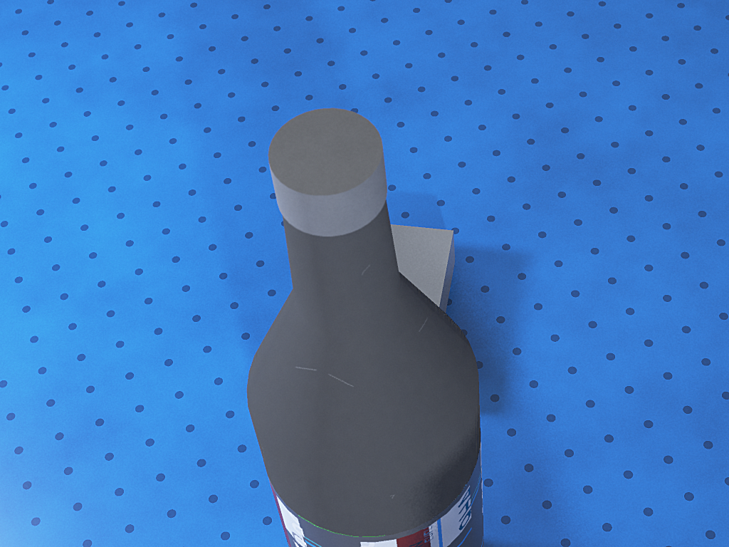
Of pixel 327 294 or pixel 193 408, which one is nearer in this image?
pixel 327 294

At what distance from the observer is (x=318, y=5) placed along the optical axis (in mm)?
830

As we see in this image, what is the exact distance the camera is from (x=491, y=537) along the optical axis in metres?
0.622

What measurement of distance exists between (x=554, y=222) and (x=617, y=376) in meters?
0.097

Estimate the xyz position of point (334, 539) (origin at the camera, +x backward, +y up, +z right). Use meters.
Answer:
(-0.469, -0.089, -0.010)

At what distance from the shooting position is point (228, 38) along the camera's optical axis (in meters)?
0.820

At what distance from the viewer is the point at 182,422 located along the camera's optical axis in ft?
2.196

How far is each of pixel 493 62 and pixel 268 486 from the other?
0.287m

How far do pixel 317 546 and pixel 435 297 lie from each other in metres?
0.210

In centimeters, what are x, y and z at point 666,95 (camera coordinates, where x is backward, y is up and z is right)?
(-76.6, 9.7, 16.5)

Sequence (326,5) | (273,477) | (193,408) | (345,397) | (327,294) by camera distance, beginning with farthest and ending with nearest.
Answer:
(326,5) → (193,408) → (273,477) → (345,397) → (327,294)

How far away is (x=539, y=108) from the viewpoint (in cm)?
76.8

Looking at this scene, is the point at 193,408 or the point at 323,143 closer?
the point at 323,143

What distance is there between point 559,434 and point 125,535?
0.670ft

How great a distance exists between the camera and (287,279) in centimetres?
71.4

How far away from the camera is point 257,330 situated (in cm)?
69.7

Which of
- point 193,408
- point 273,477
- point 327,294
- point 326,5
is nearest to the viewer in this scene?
point 327,294

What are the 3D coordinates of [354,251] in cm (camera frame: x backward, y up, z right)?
(-37.6, 0.6, -0.3)

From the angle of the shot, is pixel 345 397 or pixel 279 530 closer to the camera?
pixel 345 397

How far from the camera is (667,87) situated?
77.0 cm

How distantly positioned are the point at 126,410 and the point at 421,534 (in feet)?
0.809

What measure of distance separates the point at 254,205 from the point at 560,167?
0.537 ft

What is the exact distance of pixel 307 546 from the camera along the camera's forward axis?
48.9cm
